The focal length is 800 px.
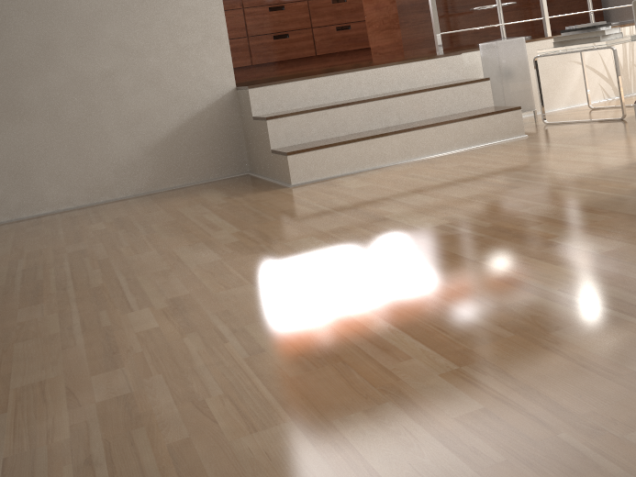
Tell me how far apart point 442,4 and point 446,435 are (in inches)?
201

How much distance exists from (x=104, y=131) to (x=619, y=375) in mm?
3189

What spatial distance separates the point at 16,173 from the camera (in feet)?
12.7

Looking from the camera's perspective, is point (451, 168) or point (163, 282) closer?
point (163, 282)

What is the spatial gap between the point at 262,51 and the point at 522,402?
627 cm

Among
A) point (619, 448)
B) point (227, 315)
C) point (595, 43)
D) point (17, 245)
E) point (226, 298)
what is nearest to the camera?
point (619, 448)

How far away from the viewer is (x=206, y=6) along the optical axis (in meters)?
4.00

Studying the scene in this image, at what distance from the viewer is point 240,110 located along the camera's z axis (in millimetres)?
4121

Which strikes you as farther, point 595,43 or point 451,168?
point 595,43

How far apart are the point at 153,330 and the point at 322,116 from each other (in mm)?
2110

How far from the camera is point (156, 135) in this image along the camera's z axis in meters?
4.03

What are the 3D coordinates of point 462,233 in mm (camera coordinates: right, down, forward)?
(389, -13, 2198)

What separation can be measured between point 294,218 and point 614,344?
160 centimetres

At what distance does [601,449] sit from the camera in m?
1.03

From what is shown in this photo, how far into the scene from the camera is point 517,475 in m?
1.02

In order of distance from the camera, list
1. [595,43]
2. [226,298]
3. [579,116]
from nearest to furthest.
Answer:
[226,298]
[595,43]
[579,116]

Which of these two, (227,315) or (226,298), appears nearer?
(227,315)

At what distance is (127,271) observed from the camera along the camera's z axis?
2439mm

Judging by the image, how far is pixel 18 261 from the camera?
113 inches

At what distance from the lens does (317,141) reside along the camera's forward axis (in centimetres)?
373

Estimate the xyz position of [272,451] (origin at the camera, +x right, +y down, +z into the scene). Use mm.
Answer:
(-61, 285, 1194)

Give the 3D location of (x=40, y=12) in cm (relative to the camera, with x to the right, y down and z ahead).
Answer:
(-132, -106, 376)

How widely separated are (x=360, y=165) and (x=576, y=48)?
1.33 metres
